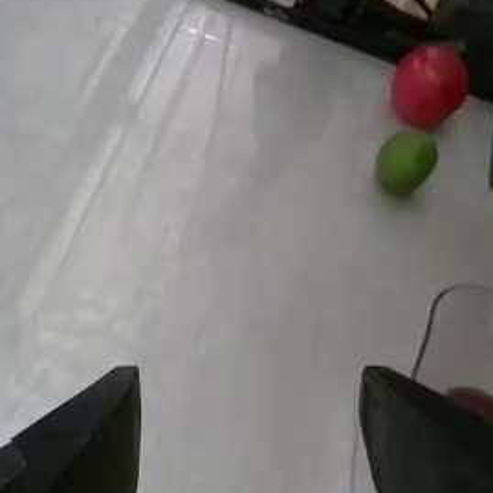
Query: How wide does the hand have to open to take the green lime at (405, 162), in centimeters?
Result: The green lime at (405, 162): about 5.4 cm.
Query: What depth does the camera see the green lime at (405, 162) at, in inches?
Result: 18.8 in, roughly.
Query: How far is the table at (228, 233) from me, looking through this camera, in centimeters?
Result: The camera is 44.5 cm from the table at (228, 233).
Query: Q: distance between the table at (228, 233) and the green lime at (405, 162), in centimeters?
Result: Roughly 16.1 cm.
